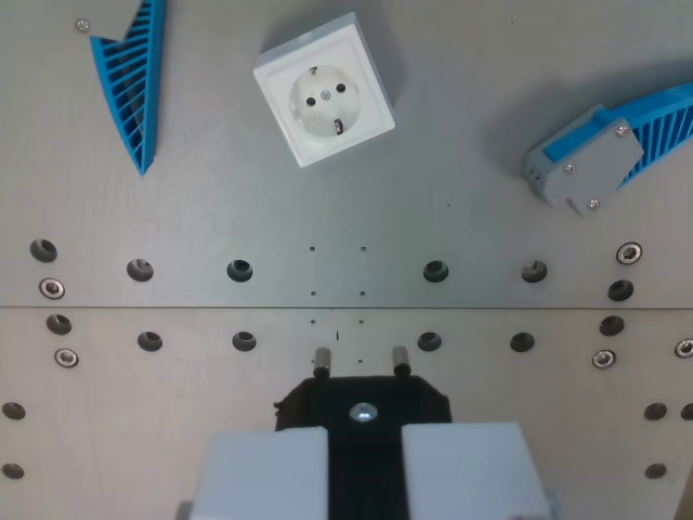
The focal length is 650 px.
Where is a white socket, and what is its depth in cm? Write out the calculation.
Location: (318, 80)
Opposite edges: (301, 36), (348, 147)
Size in the image = √((348 − 301)² + (147 − 36)²) = 121 px
Actual size ≈ 6.7 cm
Distance = focal length × actual size ÷ size in the image = 650 × 6.7 ÷ 121 = 36.0 cm
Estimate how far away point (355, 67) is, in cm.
35.9
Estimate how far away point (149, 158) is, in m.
0.42
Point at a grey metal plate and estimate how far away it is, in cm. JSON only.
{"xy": [109, 443], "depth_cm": 54.3}
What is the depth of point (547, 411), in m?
0.54
